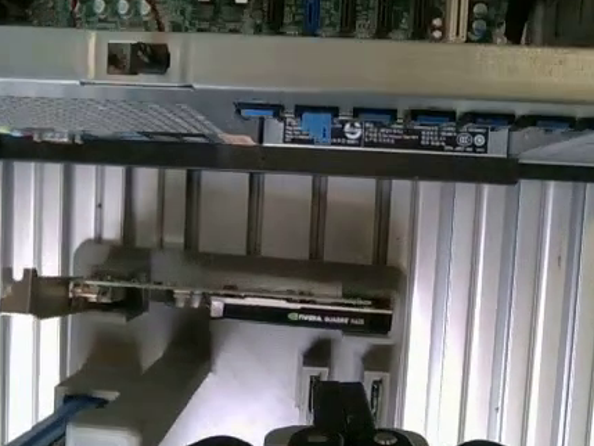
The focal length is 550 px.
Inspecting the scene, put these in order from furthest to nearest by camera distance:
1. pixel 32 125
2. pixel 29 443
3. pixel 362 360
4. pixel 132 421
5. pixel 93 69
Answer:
pixel 362 360
pixel 32 125
pixel 29 443
pixel 132 421
pixel 93 69

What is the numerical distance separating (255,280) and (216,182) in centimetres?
6.6

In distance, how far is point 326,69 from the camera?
16.8 cm

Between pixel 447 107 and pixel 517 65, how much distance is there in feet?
0.079

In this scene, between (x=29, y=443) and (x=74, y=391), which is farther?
(x=74, y=391)

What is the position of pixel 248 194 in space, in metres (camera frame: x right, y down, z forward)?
(-0.030, -0.017, 0.342)

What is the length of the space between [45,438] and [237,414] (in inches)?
4.63

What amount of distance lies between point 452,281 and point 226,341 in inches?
5.74

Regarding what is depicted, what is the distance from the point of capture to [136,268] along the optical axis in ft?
1.114

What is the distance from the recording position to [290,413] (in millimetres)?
337

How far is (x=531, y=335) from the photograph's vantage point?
0.339 m

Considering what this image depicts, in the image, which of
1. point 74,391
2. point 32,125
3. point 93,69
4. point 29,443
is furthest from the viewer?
point 74,391

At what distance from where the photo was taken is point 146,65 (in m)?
0.171

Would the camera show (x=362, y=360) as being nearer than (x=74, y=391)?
No

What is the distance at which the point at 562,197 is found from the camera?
13.16 inches

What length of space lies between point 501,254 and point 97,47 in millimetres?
263

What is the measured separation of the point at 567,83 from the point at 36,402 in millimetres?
353

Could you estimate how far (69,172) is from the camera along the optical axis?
0.347m

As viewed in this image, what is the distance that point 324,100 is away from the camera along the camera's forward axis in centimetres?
18.0

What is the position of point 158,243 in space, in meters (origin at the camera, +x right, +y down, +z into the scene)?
(-0.088, 0.013, 0.346)

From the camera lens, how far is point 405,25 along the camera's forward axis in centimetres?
31.6

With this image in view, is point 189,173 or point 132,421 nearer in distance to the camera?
point 132,421

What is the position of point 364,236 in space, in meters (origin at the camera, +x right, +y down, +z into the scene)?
(0.042, 0.008, 0.340)
